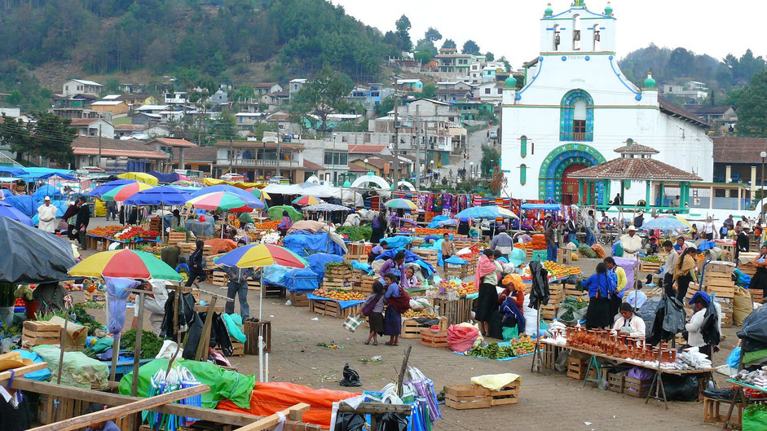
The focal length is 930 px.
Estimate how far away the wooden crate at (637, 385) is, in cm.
1099.2
